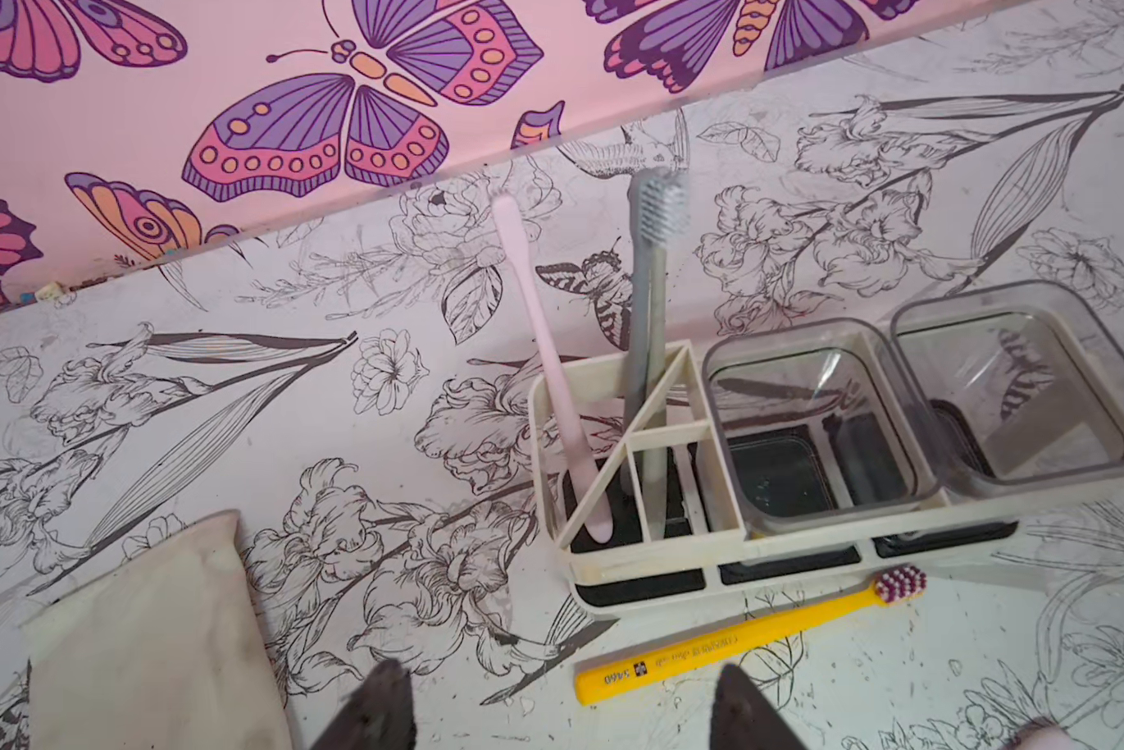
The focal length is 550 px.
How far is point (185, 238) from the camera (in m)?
0.494
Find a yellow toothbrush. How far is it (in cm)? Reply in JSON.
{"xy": [901, 583], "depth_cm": 26.6}
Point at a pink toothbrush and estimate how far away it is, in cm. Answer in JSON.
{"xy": [567, 433], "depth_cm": 22.5}
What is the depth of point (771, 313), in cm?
36.7
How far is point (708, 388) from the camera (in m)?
0.220
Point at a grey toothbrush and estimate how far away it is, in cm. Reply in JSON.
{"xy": [661, 214], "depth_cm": 18.0}
